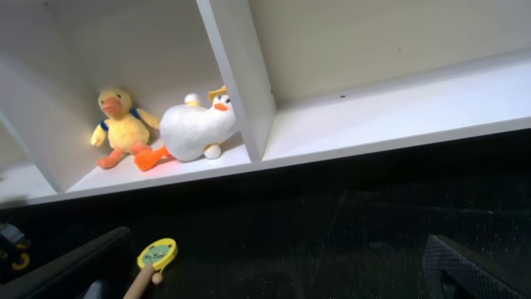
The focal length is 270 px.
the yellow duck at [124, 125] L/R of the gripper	left
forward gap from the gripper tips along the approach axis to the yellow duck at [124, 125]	34.0 cm
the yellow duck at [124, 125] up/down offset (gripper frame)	10.1 cm down
